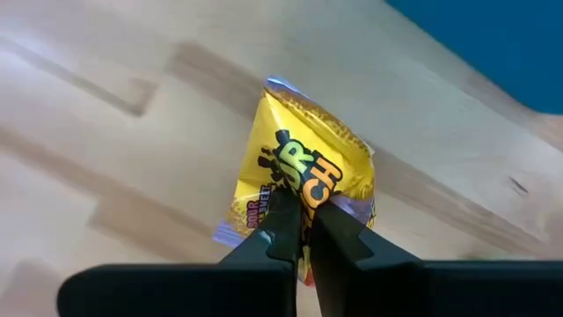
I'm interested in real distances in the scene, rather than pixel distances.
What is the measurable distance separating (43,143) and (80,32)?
0.06 metres

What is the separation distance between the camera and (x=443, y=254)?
148 mm

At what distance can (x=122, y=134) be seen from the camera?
0.14m

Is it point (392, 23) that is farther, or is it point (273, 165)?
point (392, 23)

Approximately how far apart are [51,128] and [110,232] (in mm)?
57

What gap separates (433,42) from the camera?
0.450ft

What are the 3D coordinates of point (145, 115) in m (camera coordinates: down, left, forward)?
(-0.020, 0.064, 0.135)

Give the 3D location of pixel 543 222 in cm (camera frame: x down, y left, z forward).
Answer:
(3.4, -13.7, 14.9)

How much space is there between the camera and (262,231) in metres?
0.07

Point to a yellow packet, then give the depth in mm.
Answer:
(303, 180), 91 mm

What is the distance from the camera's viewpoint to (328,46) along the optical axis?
13.6 cm

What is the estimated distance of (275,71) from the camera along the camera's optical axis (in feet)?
0.45

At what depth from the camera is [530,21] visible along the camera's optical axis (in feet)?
0.39

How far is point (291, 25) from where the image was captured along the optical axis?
0.439ft

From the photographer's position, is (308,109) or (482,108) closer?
(308,109)

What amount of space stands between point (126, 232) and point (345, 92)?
127 millimetres

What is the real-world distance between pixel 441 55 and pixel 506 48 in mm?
25

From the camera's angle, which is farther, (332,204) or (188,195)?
(188,195)
